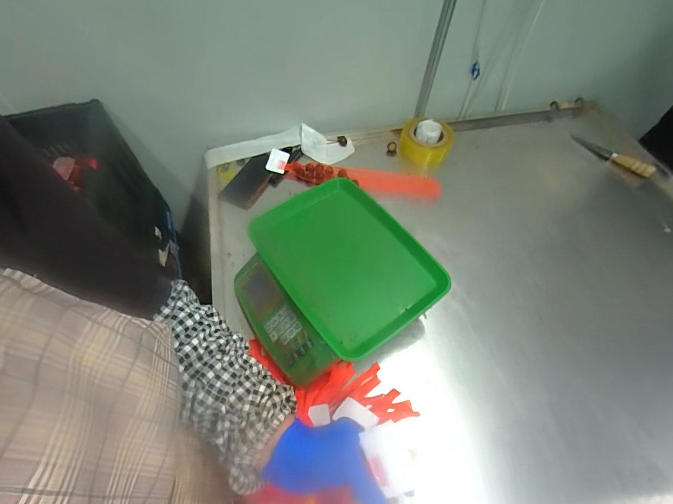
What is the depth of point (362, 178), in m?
0.79
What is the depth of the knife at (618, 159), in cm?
87.9
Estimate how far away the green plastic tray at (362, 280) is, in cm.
55.9
